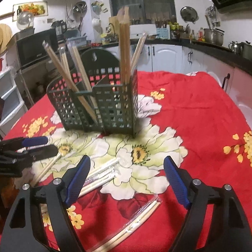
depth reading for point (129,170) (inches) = 6.7
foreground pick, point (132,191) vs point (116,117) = point (132,191)
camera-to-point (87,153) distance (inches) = 7.9
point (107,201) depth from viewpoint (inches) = 5.4
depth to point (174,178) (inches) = 3.3
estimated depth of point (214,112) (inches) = 9.2
